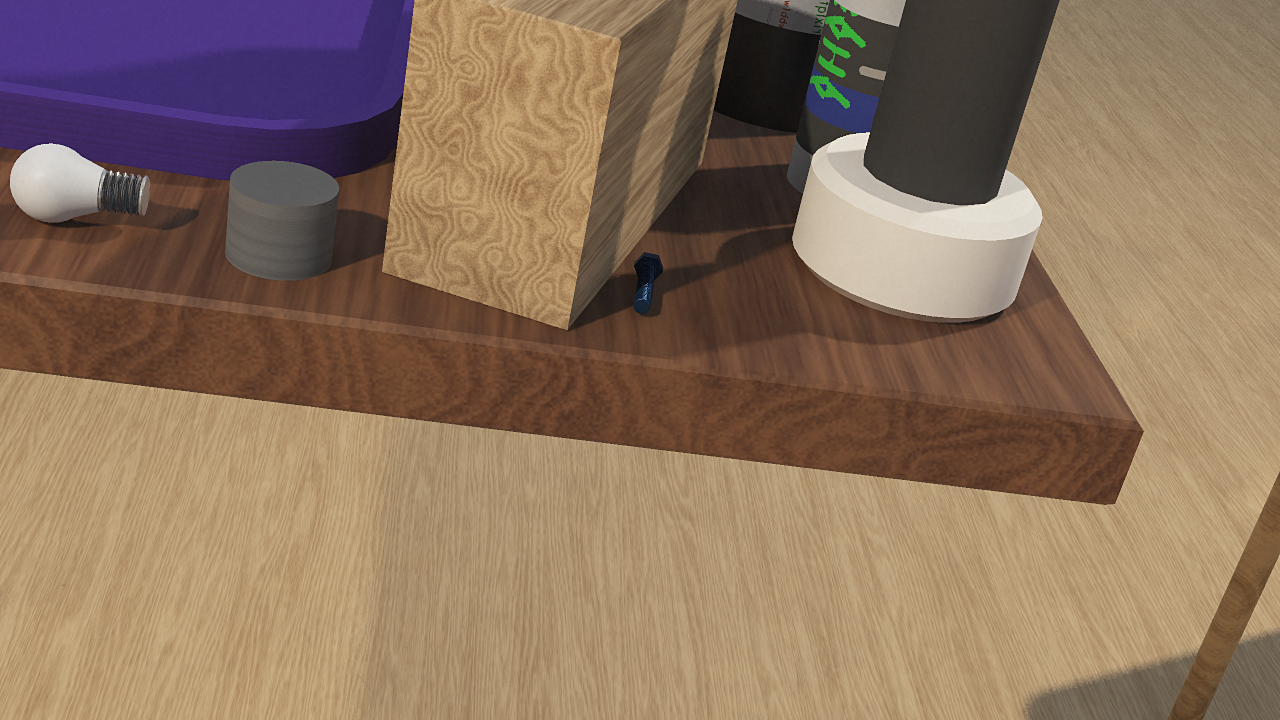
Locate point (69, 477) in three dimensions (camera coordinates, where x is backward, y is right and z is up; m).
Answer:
(-1.560, -0.548, -0.113)

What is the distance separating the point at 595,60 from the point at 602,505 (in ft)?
4.218

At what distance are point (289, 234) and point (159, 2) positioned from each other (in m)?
0.217

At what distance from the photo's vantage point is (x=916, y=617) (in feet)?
5.305

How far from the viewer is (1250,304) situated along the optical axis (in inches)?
97.28

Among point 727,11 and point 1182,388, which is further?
point 1182,388

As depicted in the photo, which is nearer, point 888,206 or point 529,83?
point 529,83

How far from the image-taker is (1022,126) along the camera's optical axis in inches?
118.30

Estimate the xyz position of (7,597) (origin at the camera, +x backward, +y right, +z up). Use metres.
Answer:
(-1.398, -0.544, -0.204)

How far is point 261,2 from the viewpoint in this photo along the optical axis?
2.095 ft

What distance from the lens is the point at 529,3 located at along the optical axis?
0.428 m

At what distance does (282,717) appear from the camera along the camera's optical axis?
133.5cm

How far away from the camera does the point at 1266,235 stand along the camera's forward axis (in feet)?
9.002

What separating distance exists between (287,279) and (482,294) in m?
0.054

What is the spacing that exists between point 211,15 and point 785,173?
0.226 metres

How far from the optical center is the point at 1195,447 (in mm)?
2038

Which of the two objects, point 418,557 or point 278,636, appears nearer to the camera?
point 278,636
